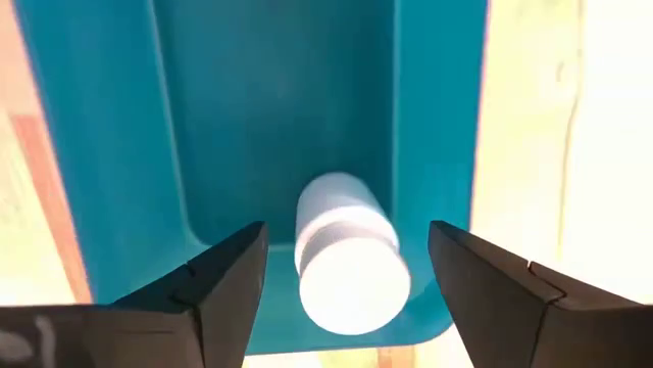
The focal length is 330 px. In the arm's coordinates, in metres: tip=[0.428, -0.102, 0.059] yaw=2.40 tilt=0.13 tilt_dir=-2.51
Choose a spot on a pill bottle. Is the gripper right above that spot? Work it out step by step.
Pill bottle: at (346, 256)
Going straight down, the gripper lands at: (356, 238)
Error right in the picture ~ -0.004 m
Error up in the picture ~ -0.003 m
Picture right, in the arm's axes = (cos(yaw), sin(yaw)) = (cos(2.40), sin(2.40)) = (-0.737, 0.675)
Picture up, in the arm's axes = (-sin(yaw), cos(yaw)) = (-0.675, -0.737)
Move = error right * picture right + error up * picture up = -0.004 * (-0.737, 0.675) + (-0.003) * (-0.675, -0.737) = (0.005, 0.000) m
New position = tip + move = (0.428, -0.102) + (0.005, 0.000) = (0.433, -0.102) m
Length of the move = sqrt(0.005**2 + 0.000**2) = 0.005 m
Lined up (within 0.02 m)? 0.005 < 0.02, so yes
